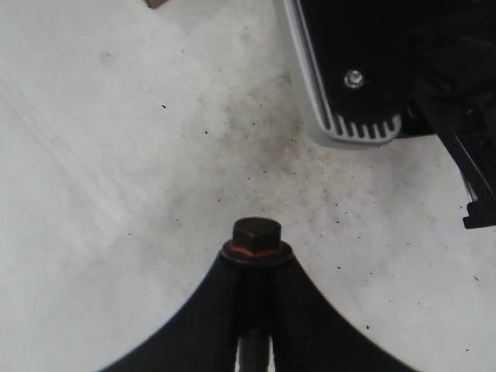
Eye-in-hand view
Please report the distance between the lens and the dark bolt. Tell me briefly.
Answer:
I'd estimate 10 cm.
